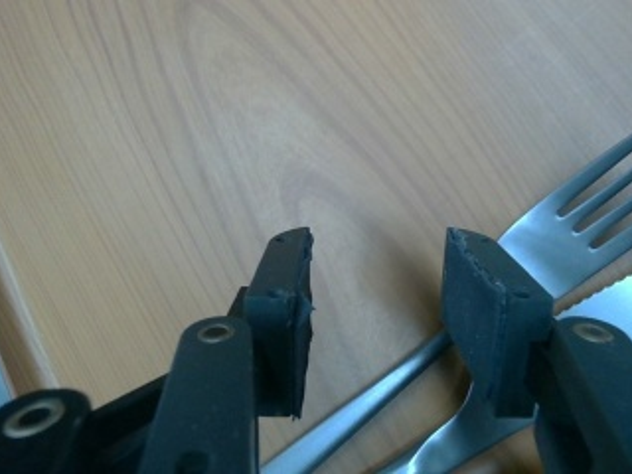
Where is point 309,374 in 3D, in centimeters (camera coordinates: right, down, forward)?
(-0.2, 4.5, 14.1)

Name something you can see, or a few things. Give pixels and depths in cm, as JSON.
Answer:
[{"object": "fork", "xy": [613, 186], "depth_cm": 10.9}]

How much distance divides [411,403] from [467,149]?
7.9 centimetres

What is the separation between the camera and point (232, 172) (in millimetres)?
155

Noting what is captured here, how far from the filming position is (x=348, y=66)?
142 millimetres

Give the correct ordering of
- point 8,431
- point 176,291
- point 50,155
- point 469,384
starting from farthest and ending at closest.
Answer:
point 50,155 → point 176,291 → point 469,384 → point 8,431

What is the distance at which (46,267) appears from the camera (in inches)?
7.39

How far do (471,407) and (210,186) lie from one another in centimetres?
11.3

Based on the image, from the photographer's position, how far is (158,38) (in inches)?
6.73

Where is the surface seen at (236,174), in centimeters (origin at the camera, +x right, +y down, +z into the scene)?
(-2.8, -2.2, 15.5)

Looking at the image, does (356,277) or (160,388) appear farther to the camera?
(356,277)

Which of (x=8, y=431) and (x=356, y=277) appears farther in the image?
(x=356, y=277)

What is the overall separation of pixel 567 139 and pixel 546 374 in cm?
7.9

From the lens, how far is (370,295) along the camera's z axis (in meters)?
0.134

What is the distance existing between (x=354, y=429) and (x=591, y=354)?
0.293ft

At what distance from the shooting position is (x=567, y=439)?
0.193 ft

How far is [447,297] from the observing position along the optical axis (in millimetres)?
97

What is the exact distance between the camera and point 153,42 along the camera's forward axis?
17.2cm
